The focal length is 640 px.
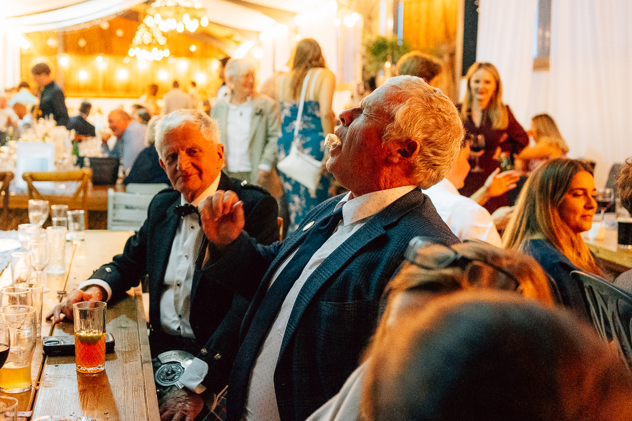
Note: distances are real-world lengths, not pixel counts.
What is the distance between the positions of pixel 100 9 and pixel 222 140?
24.4 feet

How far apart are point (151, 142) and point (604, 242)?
2.54 m

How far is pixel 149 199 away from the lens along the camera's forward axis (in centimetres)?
371

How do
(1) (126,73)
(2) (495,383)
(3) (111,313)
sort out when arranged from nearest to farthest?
(2) (495,383) < (3) (111,313) < (1) (126,73)

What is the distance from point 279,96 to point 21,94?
21.9 ft

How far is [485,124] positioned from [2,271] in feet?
9.66

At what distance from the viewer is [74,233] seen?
3.07 m

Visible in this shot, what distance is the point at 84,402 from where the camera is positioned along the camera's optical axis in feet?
4.36

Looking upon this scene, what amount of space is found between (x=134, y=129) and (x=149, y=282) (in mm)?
4844

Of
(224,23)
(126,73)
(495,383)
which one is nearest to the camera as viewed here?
(495,383)

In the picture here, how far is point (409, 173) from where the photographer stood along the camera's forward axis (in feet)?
5.35

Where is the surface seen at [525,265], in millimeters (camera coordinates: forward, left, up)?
(705, -234, -61)

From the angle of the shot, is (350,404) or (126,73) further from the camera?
(126,73)

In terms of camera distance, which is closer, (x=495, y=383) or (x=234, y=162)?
(x=495, y=383)

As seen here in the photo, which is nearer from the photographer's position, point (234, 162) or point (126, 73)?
point (234, 162)

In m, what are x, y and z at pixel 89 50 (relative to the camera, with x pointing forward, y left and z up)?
(19.75, 6.99, 4.94)

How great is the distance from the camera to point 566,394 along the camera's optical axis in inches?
18.2

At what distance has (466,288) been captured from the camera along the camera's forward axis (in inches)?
25.3

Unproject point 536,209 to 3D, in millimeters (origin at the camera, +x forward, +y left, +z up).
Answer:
(2278, -795, 3)

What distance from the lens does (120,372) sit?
1505 millimetres

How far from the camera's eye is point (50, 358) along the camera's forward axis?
159 centimetres

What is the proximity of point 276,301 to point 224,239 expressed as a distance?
0.30 m

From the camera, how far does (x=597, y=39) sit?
5.53m
